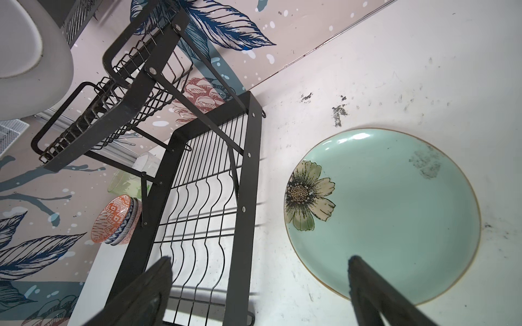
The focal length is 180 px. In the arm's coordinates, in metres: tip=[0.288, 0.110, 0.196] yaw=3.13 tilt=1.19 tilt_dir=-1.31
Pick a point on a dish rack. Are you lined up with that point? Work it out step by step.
Dish rack: at (218, 174)
Where the gripper would land, going straight down: (337, 284)
Error right in the image ≈ -0.216 m
Error up in the image ≈ 0.212 m
Image right, in the arm's axes = (cos(yaw), sin(yaw)) = (cos(3.13), sin(3.13)) = (-1.000, 0.012)
Image up, in the arm's axes = (-sin(yaw), cos(yaw)) = (-0.012, -1.000)
Move = error right × image right + error up × image up = -0.216 × (-1.000, 0.012) + 0.212 × (-0.012, -1.000) = (0.213, -0.215) m
New position = tip + move = (0.288, 0.110) + (0.213, -0.215) = (0.501, -0.105) m
Distance to move = √(0.213² + (-0.215)²) = 0.303 m
Lined up (within 0.02 m)? 0.303 ≥ 0.02, so no
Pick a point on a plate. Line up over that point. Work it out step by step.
Plate: at (381, 200)
Where the gripper would land, going straight down: (337, 284)
Error right in the image ≈ 0.070 m
Error up in the image ≈ 0.079 m
Image right, in the arm's axes = (cos(yaw), sin(yaw)) = (cos(3.13), sin(3.13)) = (-1.000, 0.012)
Image up, in the arm's axes = (-sin(yaw), cos(yaw)) = (-0.012, -1.000)
Move = error right × image right + error up × image up = 0.070 × (-1.000, 0.012) + 0.079 × (-0.012, -1.000) = (-0.071, -0.078) m
New position = tip + move = (0.288, 0.110) + (-0.071, -0.078) = (0.217, 0.032) m
Distance to move = √((-0.071)² + (-0.078)²) = 0.105 m
Lined up before the move (within 0.02 m)? 0.105 ≥ 0.02, so no
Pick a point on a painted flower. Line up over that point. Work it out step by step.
Painted flower: at (307, 203)
Where the gripper would land, going straight down: (337, 284)
Error right in the image ≈ -0.021 m
Error up in the image ≈ 0.098 m
Image right, in the arm's axes = (cos(yaw), sin(yaw)) = (cos(3.13), sin(3.13)) = (-1.000, 0.012)
Image up, in the arm's axes = (-sin(yaw), cos(yaw)) = (-0.012, -1.000)
Move = error right × image right + error up × image up = -0.021 × (-1.000, 0.012) + 0.098 × (-0.012, -1.000) = (0.020, -0.098) m
New position = tip + move = (0.288, 0.110) + (0.020, -0.098) = (0.308, 0.012) m
Distance to move = √(0.020² + (-0.098)²) = 0.100 m
Lined up before the move (within 0.02 m)? 0.100 ≥ 0.02, so no
